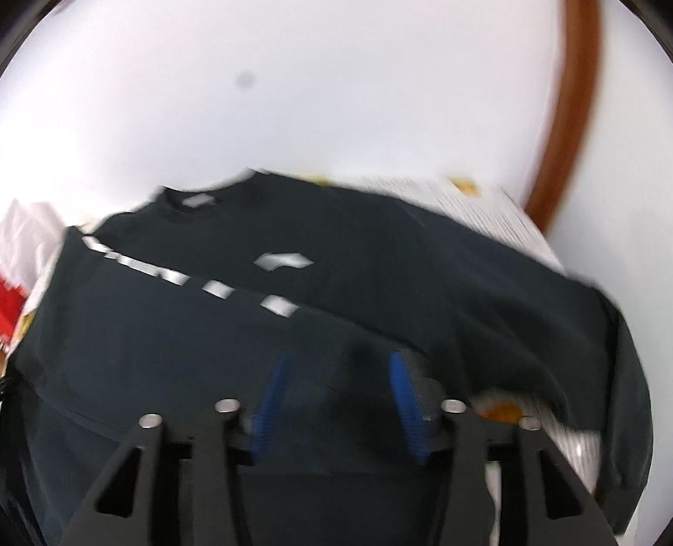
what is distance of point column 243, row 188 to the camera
Depth: 35.9 centimetres.

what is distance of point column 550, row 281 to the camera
Depth: 22.7 centimetres.

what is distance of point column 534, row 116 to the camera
Depth: 32.3 centimetres.

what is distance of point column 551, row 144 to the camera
Depth: 32.7 centimetres.

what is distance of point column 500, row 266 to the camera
Depth: 24.6 centimetres.

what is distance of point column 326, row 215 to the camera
Depth: 31.4 centimetres.

